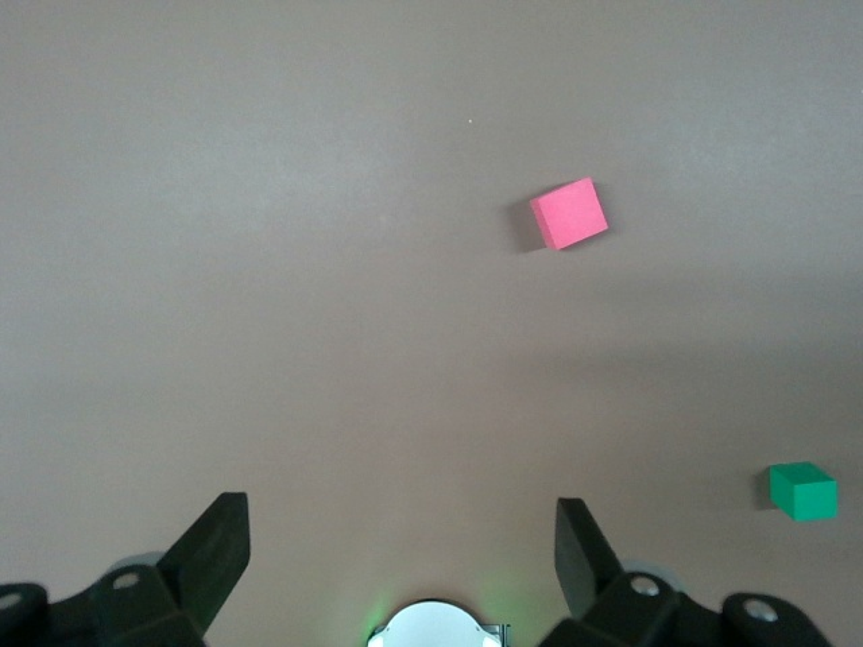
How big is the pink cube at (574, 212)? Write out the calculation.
Physical span ≈ 6.6 cm
Edge pixels: (540, 225), (599, 203)
Span in the image = √((599 − 540)² + (225 − 203)²) = 63 px
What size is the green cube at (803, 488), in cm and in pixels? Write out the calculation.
Physical span ≈ 7.0 cm
Edge pixels: (803, 463), (803, 519)
Span in the image = 519 − 463 = 56 px
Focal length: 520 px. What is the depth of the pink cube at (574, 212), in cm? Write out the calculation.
Depth = focal length × physical span / span in the image = 520 × 6.6 / 63 = 54.5 cm
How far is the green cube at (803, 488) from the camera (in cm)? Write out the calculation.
Depth = focal length × physical span / span in the image = 520 × 7.0 / 56 = 65.0 cm
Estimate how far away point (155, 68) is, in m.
0.601
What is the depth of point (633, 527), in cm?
69.4
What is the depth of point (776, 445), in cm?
66.2
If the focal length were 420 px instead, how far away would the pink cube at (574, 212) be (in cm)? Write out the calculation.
Depth = focal length × physical span / span in the image = 420 × 6.6 / 63 = 44.0 cm
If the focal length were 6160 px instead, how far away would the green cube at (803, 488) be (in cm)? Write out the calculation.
Depth = focal length × physical span / span in the image = 6160 × 7.0 / 56 = 770.0 cm
